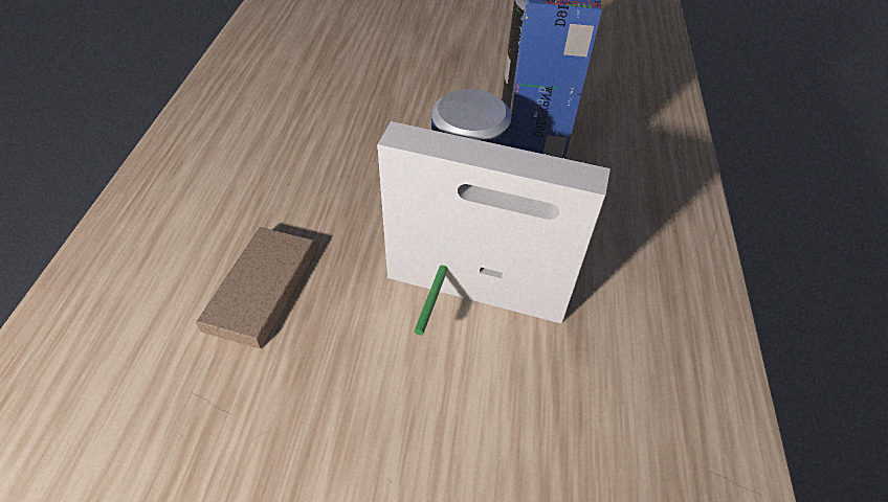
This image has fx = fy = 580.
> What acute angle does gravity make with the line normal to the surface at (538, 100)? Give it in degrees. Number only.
90
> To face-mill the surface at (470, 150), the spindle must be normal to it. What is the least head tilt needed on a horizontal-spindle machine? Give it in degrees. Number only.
90
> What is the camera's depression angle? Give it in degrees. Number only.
50
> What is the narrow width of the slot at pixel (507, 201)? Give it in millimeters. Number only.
14
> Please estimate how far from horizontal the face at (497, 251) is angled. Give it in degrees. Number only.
90
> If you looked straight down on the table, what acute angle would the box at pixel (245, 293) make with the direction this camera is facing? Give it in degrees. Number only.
14
